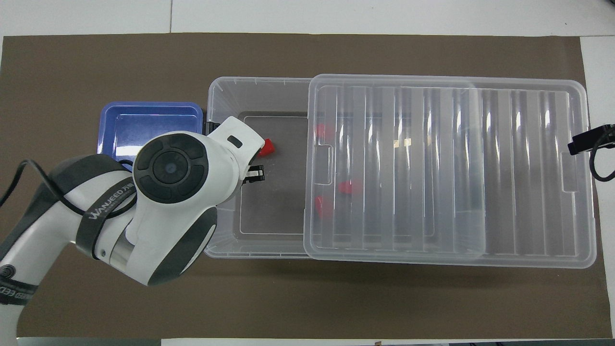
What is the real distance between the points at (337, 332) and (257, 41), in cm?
78.4
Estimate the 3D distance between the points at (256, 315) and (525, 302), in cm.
66.9
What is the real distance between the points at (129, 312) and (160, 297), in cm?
8.2
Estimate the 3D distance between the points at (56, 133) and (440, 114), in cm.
96.6
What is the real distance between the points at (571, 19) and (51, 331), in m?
1.592
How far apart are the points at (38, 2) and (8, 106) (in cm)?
30.6
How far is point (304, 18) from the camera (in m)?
0.908
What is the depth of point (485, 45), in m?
0.891
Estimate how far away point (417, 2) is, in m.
0.916
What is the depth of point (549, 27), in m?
0.905
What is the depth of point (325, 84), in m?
0.703
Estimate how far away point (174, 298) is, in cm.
81.6
